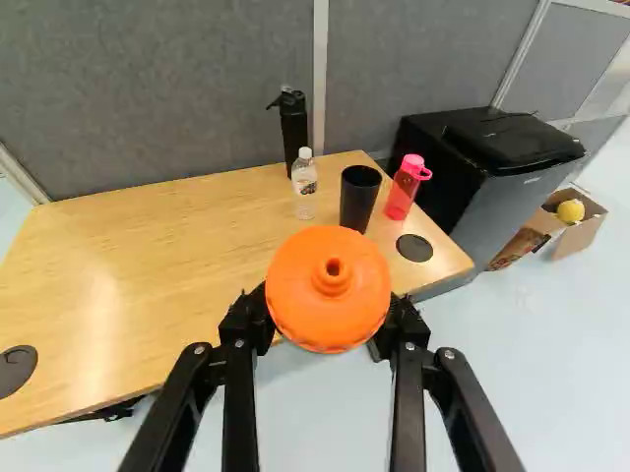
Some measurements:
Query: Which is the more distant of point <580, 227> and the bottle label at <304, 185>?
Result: I'd go with point <580, 227>.
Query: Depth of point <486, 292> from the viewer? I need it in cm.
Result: Point <486, 292> sits about 130.1 cm away.
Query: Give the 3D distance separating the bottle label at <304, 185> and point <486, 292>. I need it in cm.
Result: I get 128.4 cm.
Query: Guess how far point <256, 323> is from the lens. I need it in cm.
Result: 13.7 cm from the camera.
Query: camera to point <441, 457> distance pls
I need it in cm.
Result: I'd say 84.5 cm.
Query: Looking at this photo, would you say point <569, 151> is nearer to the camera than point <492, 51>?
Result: yes
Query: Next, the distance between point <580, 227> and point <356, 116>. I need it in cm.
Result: 146.9 cm or so.
